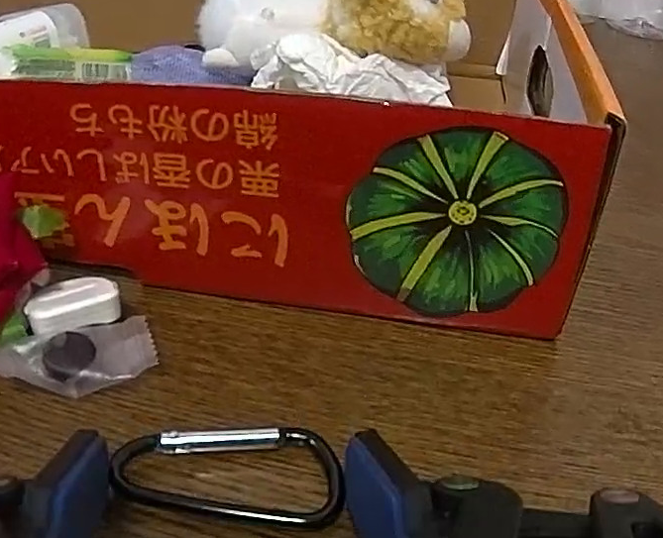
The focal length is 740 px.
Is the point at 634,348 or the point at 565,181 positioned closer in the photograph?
the point at 565,181

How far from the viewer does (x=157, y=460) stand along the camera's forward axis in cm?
17.3

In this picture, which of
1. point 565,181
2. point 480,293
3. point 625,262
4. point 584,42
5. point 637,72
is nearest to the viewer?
point 565,181

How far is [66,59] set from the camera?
10.93 inches

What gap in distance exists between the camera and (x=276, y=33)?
328 millimetres

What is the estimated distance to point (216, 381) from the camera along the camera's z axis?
7.81 inches

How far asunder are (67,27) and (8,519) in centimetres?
29.5

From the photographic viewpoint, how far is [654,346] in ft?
0.716

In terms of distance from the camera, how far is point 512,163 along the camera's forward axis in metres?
0.184

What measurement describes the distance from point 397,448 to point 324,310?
0.187 ft

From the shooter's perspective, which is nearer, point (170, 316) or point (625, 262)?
point (170, 316)

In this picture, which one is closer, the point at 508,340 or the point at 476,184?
the point at 476,184

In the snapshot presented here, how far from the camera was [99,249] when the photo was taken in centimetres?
22.3

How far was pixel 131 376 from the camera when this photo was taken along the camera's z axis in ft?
0.618

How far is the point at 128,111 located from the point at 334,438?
0.102m

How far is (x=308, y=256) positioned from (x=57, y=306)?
0.073m

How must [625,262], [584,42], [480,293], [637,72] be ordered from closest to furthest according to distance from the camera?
[480,293] < [584,42] < [625,262] < [637,72]

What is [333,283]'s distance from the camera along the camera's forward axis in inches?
8.54

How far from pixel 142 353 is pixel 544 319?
11.6 cm

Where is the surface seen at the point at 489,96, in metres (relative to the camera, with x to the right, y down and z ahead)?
(0.084, -0.089, 0.374)

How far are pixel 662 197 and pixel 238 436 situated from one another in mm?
222

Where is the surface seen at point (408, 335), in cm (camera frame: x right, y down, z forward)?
(2.3, 2.0, 21.8)

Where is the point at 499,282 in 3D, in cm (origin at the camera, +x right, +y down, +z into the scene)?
(4.8, 0.4, 20.7)
